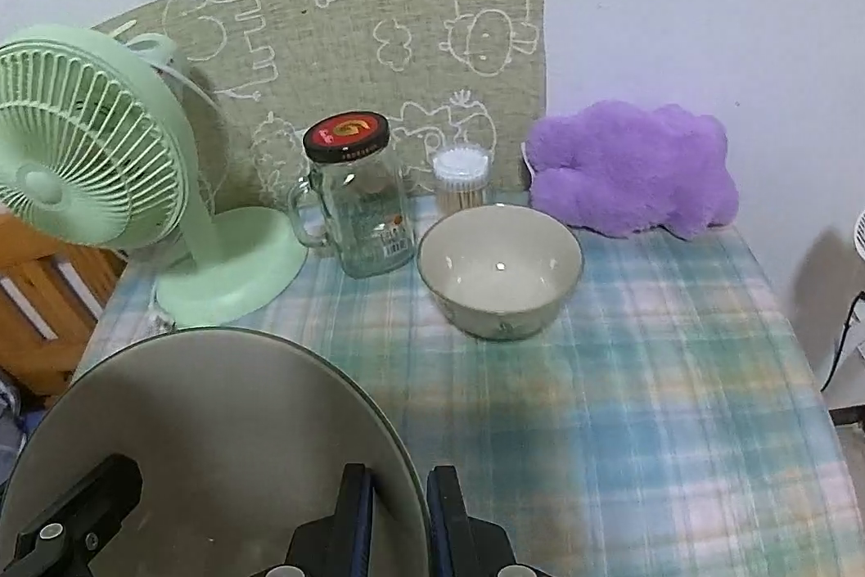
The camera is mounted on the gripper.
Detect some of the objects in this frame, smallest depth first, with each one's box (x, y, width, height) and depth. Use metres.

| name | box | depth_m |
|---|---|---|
| glass mug jar | [288, 111, 127, 167] | 0.391 |
| beige round bowl | [418, 204, 165, 136] | 0.416 |
| purple fluffy cushion | [526, 101, 213, 138] | 0.426 |
| toothpick container | [432, 144, 58, 72] | 0.445 |

